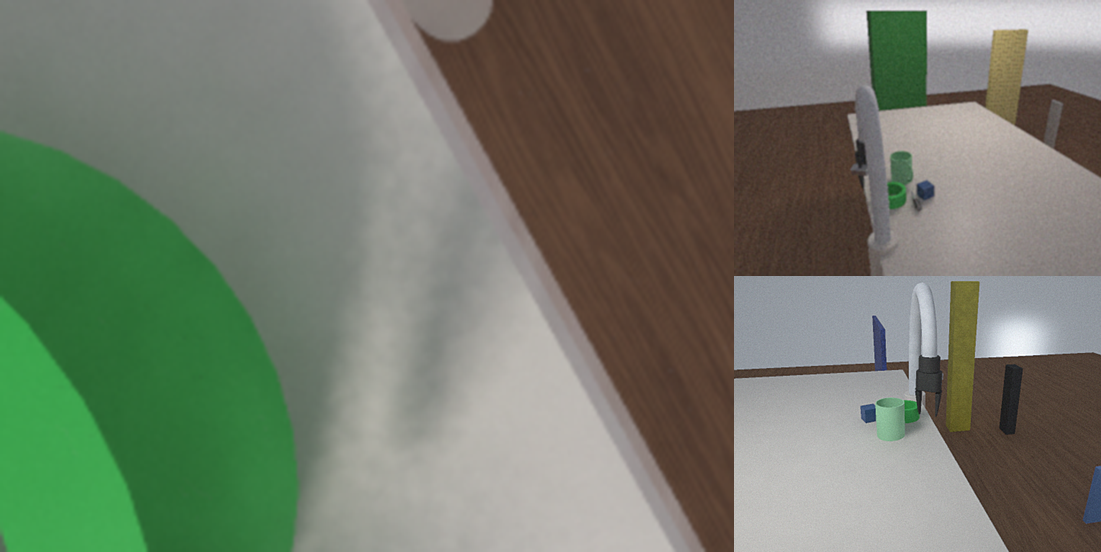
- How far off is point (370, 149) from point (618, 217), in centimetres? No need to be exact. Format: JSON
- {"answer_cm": 91}
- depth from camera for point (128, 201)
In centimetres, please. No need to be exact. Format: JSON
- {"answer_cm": 14}
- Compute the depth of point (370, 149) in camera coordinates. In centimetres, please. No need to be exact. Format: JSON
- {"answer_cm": 14}
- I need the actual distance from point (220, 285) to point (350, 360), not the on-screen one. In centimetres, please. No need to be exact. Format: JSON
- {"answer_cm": 2}
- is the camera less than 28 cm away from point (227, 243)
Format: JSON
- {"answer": true}
